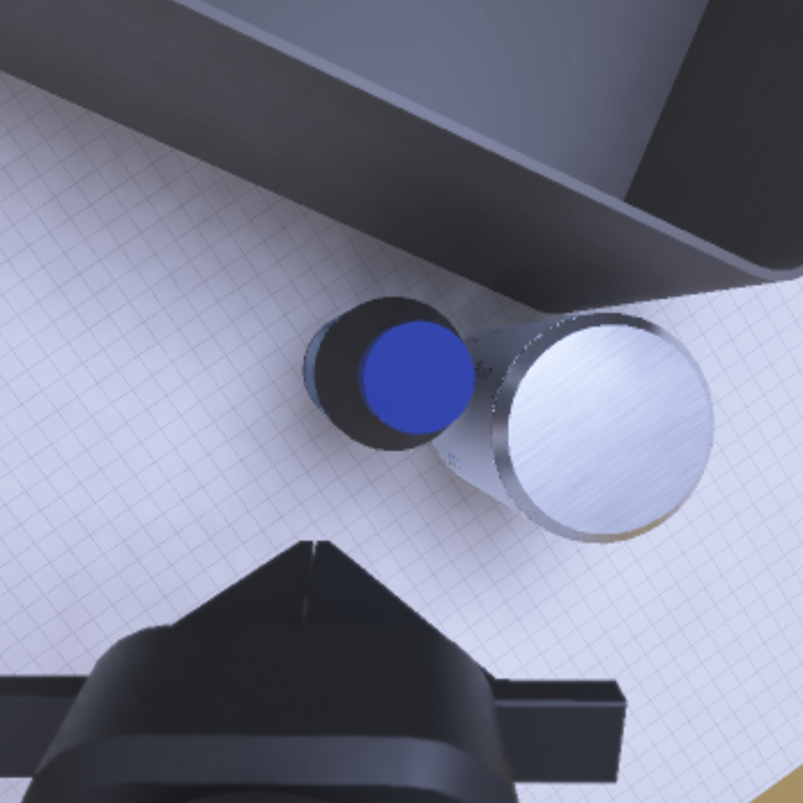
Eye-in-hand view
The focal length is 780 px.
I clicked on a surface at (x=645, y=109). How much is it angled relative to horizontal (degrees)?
1 degree
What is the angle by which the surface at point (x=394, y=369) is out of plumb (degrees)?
90 degrees
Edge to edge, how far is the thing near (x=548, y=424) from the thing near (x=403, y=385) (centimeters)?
0.7 centimetres
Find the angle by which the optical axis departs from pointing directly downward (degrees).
10 degrees
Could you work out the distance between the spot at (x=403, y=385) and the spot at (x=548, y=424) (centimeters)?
6.0 centimetres
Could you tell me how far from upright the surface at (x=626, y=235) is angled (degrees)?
0 degrees
